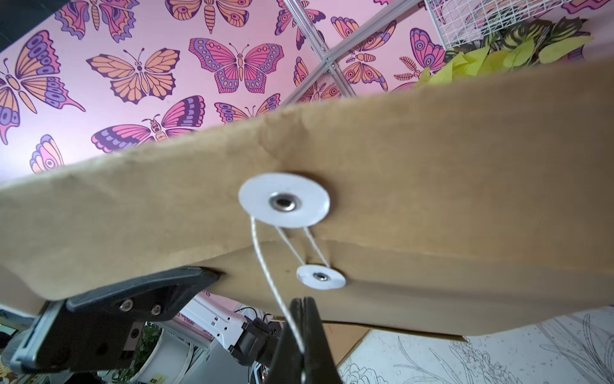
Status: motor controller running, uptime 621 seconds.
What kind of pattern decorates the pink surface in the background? A butterfly pattern
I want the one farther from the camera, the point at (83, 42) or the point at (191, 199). The point at (83, 42)
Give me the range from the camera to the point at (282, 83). Approximately 30.9 inches
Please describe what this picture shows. A brown paper envelope with two white discs and a white string closure is seen close up beside black gripper parts, with a pink butterfly-patterned surface and a white floral-patterned surface behind it.
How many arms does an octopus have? An octopus has eight arms.
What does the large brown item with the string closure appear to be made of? Brown kraft paper
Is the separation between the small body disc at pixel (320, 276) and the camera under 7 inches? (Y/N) Y
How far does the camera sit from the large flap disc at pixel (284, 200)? Approximately 2.3 inches
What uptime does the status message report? The reported uptime is 621 seconds.
